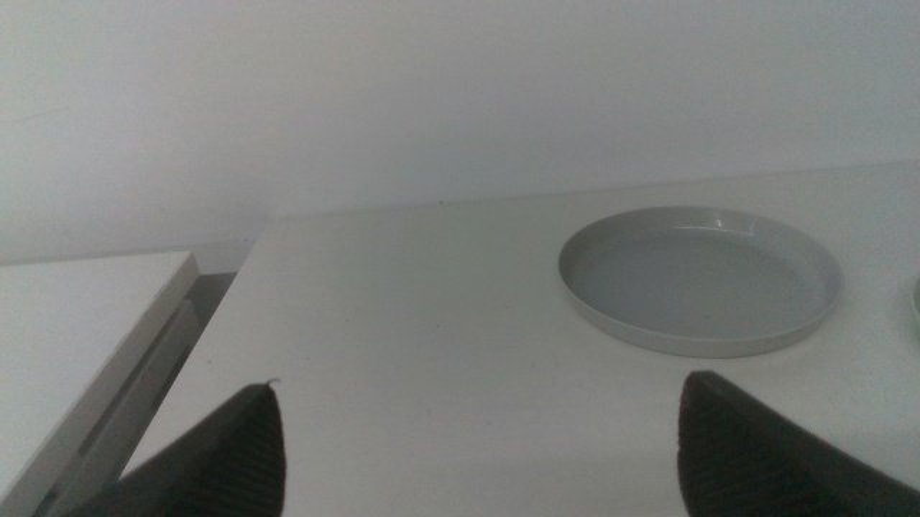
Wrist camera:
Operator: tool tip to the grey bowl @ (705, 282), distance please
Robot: 15.9 inches.
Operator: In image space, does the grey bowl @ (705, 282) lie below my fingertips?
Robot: No.
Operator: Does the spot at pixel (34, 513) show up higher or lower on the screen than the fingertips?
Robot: Lower.
